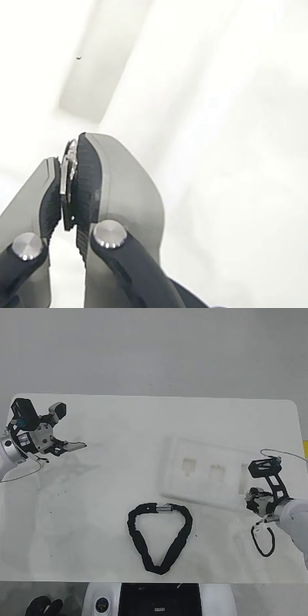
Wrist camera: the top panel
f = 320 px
Q1. Camera-to-small metal key seen at (x=66, y=180) range?
A1. 108 mm

Q2. How far into the scene is the spot at pixel (x=288, y=260), counting from the camera?
A2. 222 mm

Q3. which of the spot at pixel (x=295, y=278) and the spot at pixel (x=188, y=305) does the camera see from farther away
A3. the spot at pixel (x=295, y=278)

Q4. Tell which is farther away: the spot at pixel (x=162, y=265) or the spot at pixel (x=148, y=225).
A4. the spot at pixel (x=162, y=265)

Q5. Need the closer of the spot at pixel (x=238, y=118) and the spot at pixel (x=233, y=293) to the camera.
A5. the spot at pixel (x=238, y=118)

Q6. Give the 3D distance separating the spot at pixel (x=233, y=293) and the spot at pixel (x=148, y=225).
A6. 166 mm

